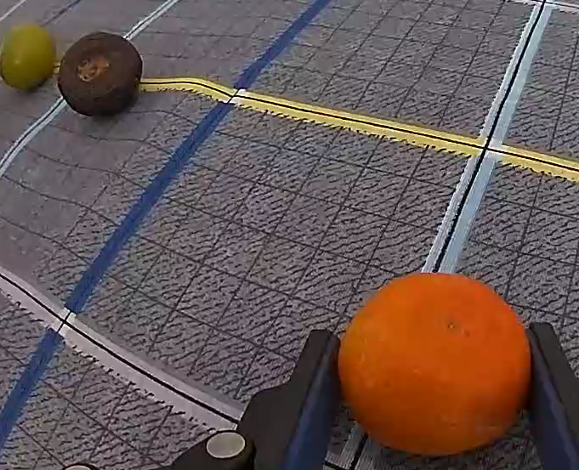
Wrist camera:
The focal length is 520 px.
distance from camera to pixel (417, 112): 7.0 in
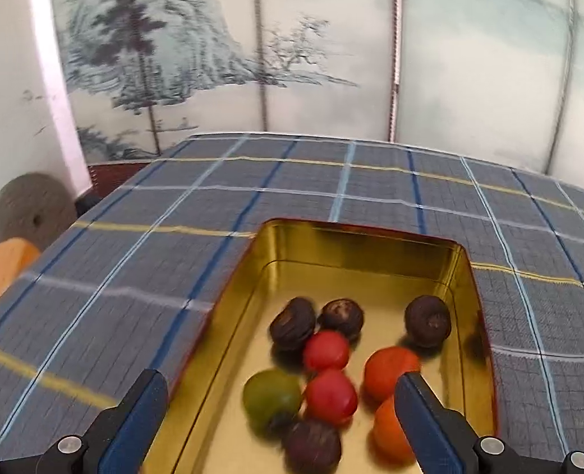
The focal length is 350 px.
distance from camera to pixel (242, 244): 14.0 in
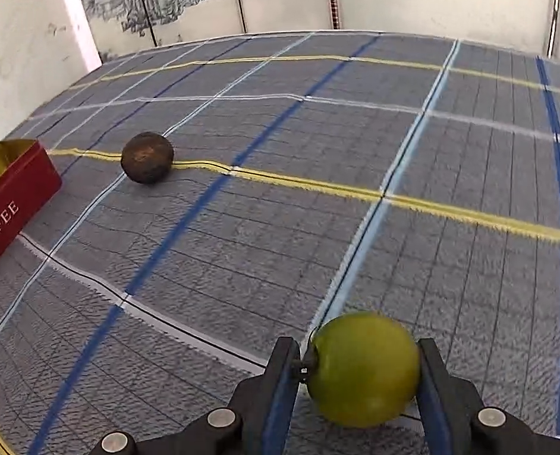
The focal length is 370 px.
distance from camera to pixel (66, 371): 6.1 in
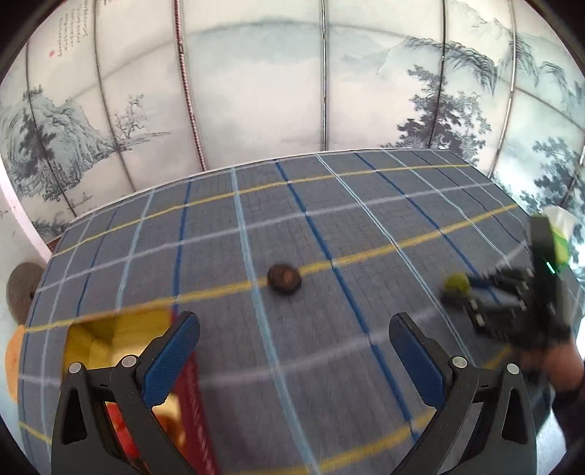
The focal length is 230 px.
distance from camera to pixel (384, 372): 7.3 in
